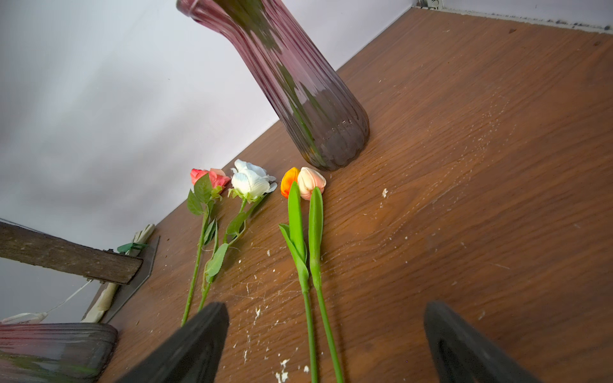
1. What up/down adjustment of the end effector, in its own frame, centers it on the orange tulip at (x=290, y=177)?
You'd move 1.2 in down.
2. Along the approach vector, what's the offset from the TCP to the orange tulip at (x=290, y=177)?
Something like 8.7 in.
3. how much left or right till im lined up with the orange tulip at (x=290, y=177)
About 1.6 in left, I think.
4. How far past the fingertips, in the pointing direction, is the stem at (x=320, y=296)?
Close to 2.9 in.
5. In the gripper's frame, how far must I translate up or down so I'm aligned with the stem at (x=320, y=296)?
You'd move 3.0 in down.
